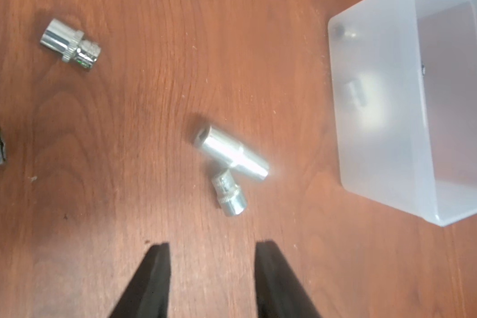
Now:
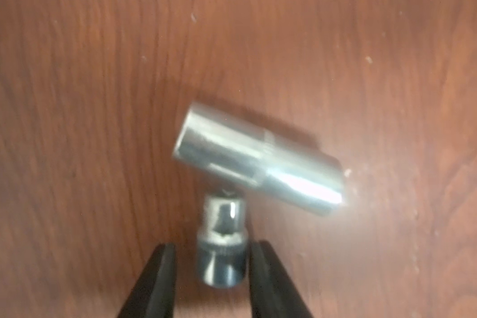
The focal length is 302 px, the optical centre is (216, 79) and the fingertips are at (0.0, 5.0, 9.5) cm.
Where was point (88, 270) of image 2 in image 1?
[135, 219]
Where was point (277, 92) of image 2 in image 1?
[239, 122]
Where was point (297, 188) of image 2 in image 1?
[250, 169]
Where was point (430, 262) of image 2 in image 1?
[299, 216]
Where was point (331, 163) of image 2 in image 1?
[262, 157]
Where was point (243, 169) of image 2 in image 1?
[231, 155]
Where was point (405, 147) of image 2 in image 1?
[288, 154]
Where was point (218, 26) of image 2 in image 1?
[217, 86]
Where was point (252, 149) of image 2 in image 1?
[234, 149]
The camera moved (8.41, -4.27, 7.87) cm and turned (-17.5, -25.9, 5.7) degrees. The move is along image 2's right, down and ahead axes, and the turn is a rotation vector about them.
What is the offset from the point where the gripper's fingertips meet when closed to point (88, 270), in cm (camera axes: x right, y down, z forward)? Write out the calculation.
Same point in image 1: (135, 219)
Lens distortion: small
Corrected for the turn = (135, 219) rotated by (17.5, 25.9, -5.7) degrees = (285, 116)
Shift in x = 285 - 88 = 197 px
Pixels from centre = 285 - 216 = 69 px
Depth = (focal length * move right - pixels from centre * move ahead) / shift = (302 * 8.41 - 69 * 7.87) / 197 = (2539.82 - 543.03) / 197 = 1996.79 / 197 = 10.1 cm
Right of the camera ~ -4.3 cm
Down from the camera ~ 5.9 cm
From the fingertips = (right, down, depth) - fingertips = (-4.3, 5.9, 10.1) - (0.0, 5.0, 9.5) = (-4.3, 0.9, 0.6) cm
Between the fingers? maybe
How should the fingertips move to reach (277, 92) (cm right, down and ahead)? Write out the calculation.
Same point in image 1: (239, 122)
Lens distortion: small
Corrected for the turn = (239, 122) rotated by (17.5, 25.9, -5.7) degrees = (394, 16)
Shift in x = 394 - 277 = 117 px
Pixels from centre = 394 - 216 = 178 px
Depth = (focal length * move right - pixels from centre * move ahead) / shift = (302 * 8.41 - 178 * 7.87) / 117 = (2539.82 - 1400.86) / 117 = 1138.96 / 117 = 9.7 cm
Right of the camera = (x - centre x) * depth / focal length = (277 - 216) * 9.7 / 302 = 2.0 cm
Down from the camera = (y - centre y) * depth / focal length = (92 - 79) * 9.7 / 302 = 0.4 cm
From the fingertips = (right, down, depth) - fingertips = (2.0, 0.4, 9.7) - (0.0, 5.0, 9.5) = (2.0, -4.6, 0.2) cm
Between the fingers? no
